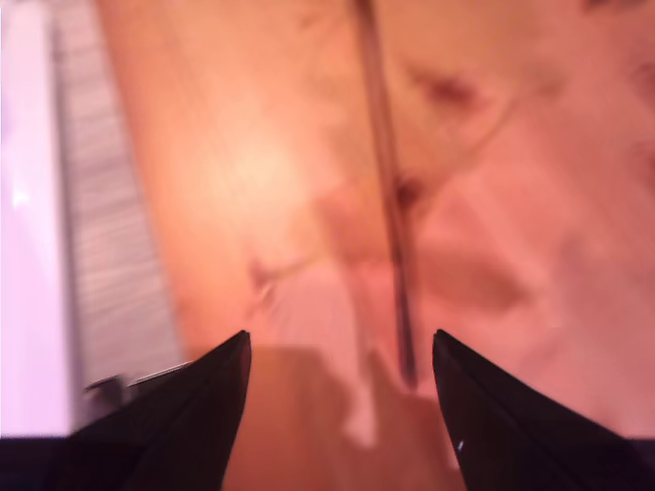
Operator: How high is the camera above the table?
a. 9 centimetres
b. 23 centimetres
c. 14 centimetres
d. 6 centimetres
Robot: b
